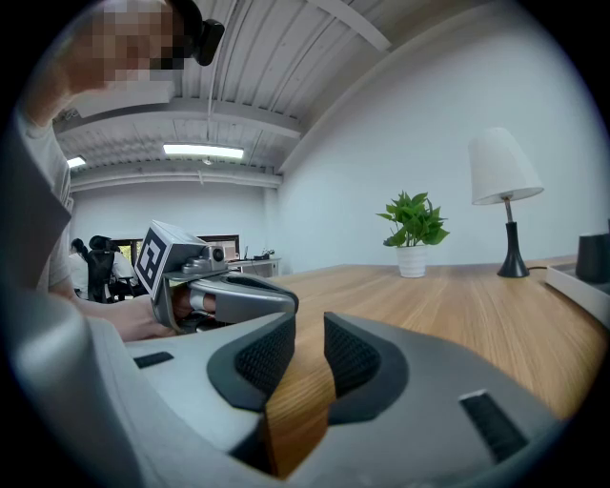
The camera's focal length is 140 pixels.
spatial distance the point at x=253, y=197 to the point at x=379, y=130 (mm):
2945
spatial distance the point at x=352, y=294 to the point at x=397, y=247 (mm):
235
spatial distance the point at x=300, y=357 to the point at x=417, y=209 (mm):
468
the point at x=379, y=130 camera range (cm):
108.0
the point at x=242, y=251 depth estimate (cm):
311.0
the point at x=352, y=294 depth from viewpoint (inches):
13.0
